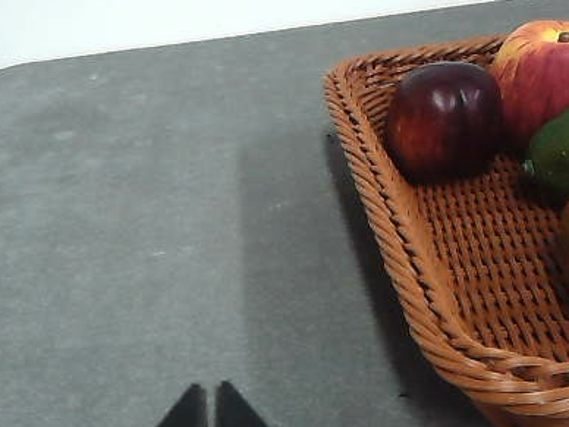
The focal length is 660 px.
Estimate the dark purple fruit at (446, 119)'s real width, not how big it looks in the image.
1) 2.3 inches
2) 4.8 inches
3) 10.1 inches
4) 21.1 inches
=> 1
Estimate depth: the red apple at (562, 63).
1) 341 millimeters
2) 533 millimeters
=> 1
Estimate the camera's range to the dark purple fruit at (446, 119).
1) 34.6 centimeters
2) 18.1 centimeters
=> 1
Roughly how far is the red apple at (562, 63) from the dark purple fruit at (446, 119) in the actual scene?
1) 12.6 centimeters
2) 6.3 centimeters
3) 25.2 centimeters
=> 2
